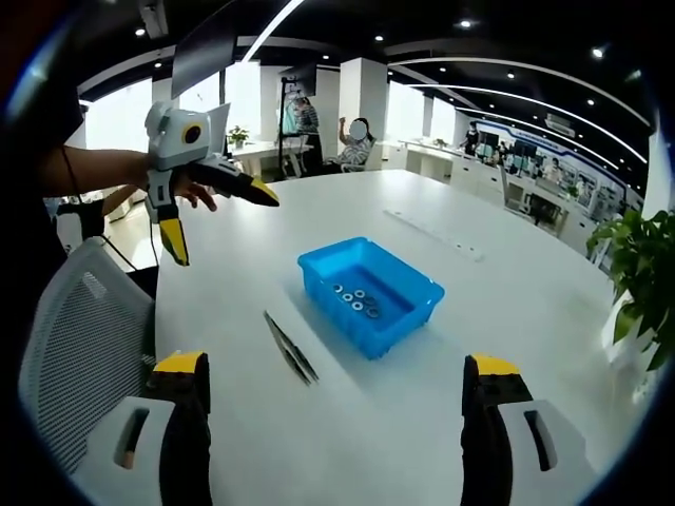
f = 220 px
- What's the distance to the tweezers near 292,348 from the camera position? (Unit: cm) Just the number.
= 24.0
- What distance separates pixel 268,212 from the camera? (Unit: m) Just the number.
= 0.574
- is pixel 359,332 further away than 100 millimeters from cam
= yep
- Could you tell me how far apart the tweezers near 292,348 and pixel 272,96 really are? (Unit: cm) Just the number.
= 431.8
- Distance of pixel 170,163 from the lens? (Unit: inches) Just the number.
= 7.2
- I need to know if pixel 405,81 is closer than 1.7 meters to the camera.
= nope
